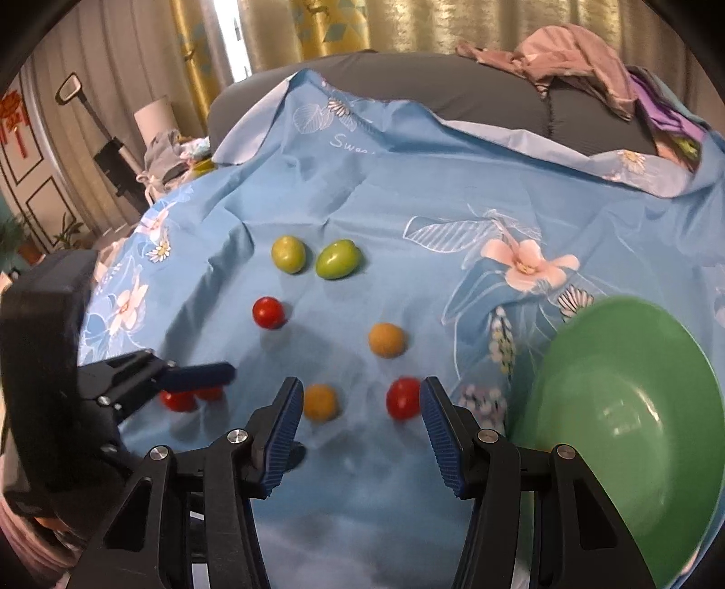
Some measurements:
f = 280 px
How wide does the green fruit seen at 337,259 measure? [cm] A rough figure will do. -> 5 centimetres
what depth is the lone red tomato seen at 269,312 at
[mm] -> 231 millimetres
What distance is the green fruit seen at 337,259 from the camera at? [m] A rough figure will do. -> 0.25 metres
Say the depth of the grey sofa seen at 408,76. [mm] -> 377 millimetres
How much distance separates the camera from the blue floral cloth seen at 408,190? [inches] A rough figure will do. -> 14 inches
